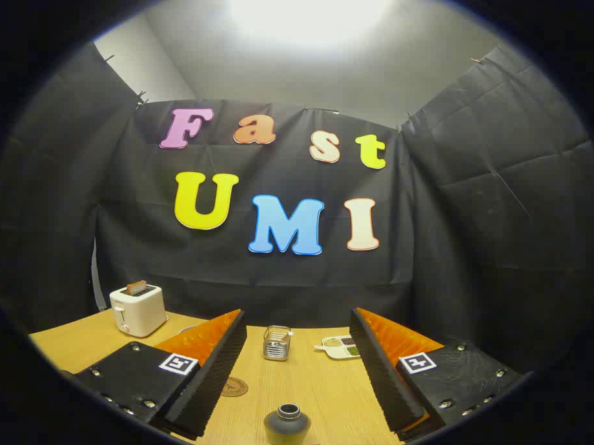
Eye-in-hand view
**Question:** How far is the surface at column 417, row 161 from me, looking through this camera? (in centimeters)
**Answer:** 93.3 cm

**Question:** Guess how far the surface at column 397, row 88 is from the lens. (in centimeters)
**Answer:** 122.8 cm

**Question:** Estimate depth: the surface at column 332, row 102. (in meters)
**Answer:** 1.446 m

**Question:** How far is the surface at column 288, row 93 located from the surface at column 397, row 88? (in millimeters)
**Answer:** 915 mm

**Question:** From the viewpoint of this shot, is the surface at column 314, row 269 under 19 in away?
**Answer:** no

